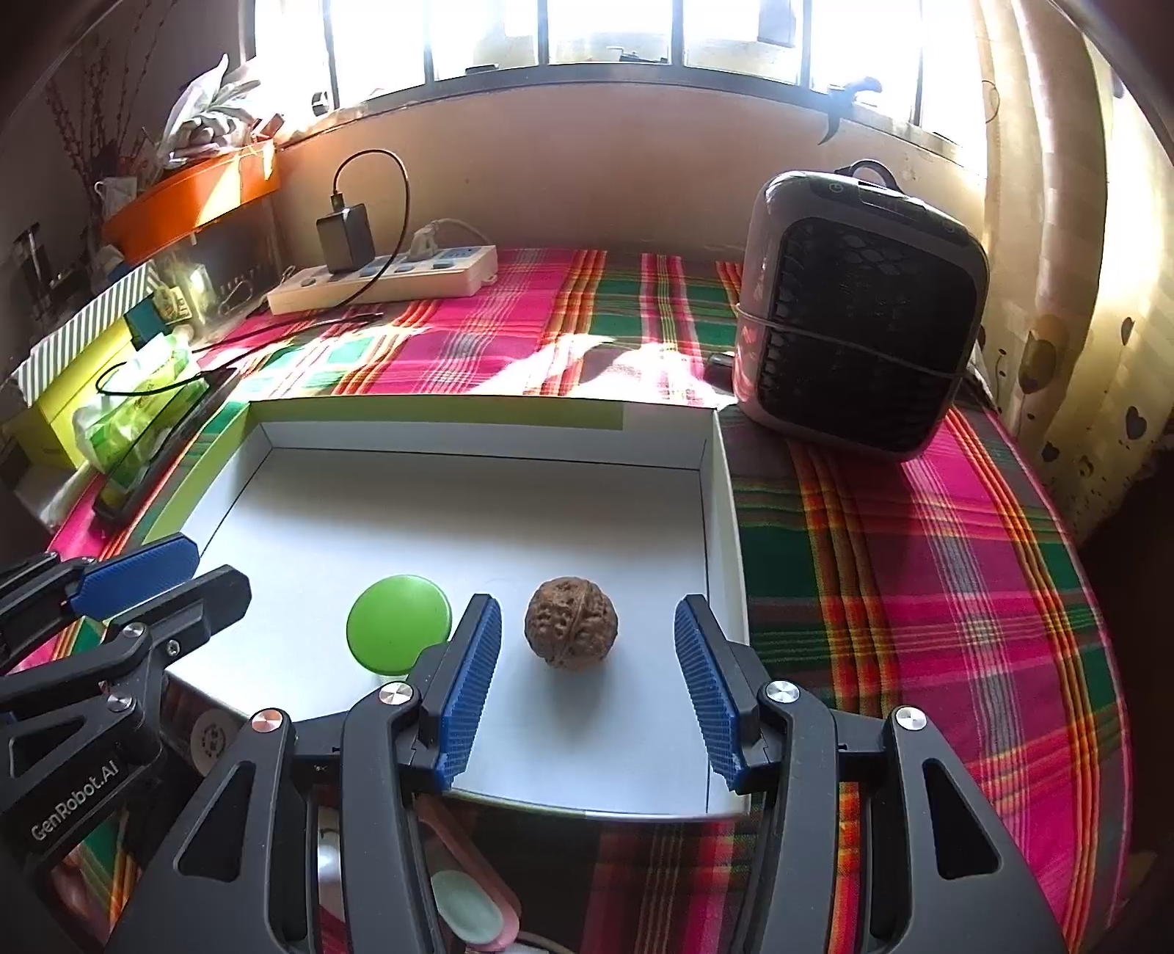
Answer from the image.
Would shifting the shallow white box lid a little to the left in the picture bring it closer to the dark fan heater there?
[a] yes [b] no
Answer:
b
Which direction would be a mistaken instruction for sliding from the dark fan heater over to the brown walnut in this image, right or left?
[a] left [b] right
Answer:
b
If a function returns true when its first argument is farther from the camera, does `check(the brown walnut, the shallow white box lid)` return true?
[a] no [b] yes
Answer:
a
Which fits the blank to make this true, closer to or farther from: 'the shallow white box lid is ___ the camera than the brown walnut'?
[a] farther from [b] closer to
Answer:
a
